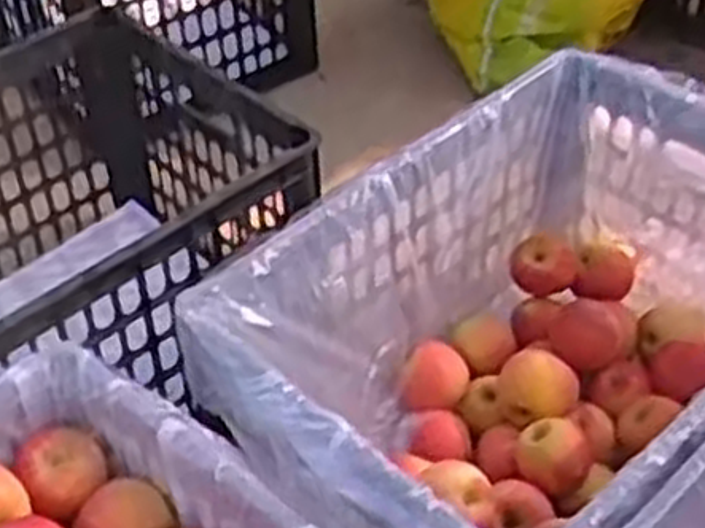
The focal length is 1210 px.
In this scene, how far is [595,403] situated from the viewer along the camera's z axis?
1.05 m

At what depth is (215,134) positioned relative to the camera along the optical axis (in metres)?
1.11

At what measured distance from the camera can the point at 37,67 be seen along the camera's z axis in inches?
44.87

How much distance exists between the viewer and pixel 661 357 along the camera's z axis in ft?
3.51

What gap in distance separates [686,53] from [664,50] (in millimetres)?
27

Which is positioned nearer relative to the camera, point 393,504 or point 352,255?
point 393,504

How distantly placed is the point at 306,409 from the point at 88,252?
1.725 ft

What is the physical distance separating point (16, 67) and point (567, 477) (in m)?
0.62

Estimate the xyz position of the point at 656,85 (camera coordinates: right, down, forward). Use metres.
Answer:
(0.251, -0.149, 1.014)

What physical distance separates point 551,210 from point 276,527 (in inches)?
20.17

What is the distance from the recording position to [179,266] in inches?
38.43

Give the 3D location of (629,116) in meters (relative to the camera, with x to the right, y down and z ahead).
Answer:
(0.237, -0.127, 1.049)

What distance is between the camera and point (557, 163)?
3.678 ft

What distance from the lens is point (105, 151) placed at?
1.30 m

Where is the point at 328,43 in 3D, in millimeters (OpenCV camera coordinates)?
(-31, -280, 1528)

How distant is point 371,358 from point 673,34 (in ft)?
2.12

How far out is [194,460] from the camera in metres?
0.78

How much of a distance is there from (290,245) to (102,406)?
0.633 ft

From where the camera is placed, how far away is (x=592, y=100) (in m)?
1.08
